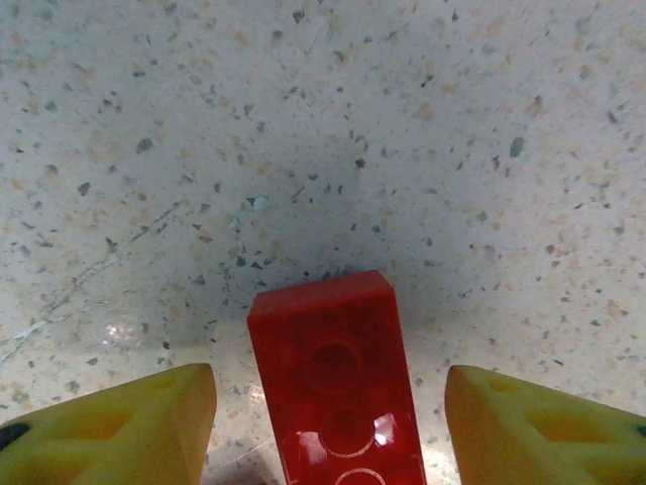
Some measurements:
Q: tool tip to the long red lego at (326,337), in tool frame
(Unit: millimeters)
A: left 0 mm / up 16 mm / back 1 mm
